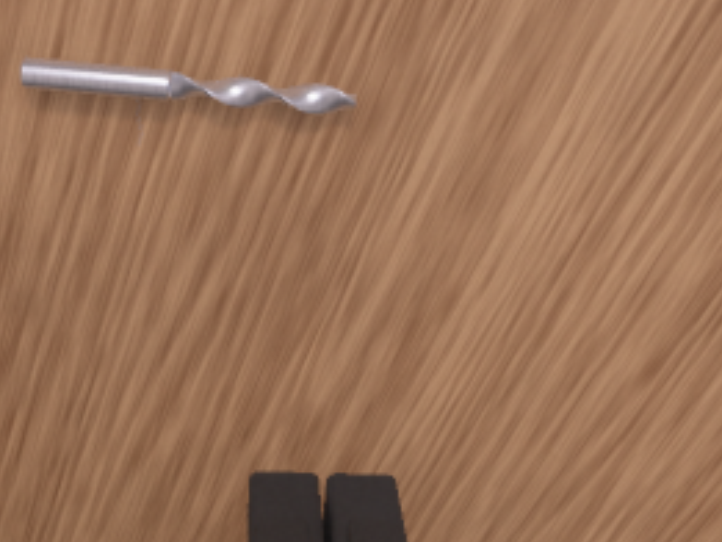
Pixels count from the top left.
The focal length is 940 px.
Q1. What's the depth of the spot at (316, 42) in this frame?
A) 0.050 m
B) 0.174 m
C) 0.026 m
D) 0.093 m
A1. B

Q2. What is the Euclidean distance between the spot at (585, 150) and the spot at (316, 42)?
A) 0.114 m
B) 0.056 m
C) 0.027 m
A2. B

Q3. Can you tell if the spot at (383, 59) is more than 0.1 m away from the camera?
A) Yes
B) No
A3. A

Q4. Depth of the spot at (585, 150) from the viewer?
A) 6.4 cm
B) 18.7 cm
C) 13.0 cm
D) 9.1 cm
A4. B

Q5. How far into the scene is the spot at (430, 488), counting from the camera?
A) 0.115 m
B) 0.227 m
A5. B

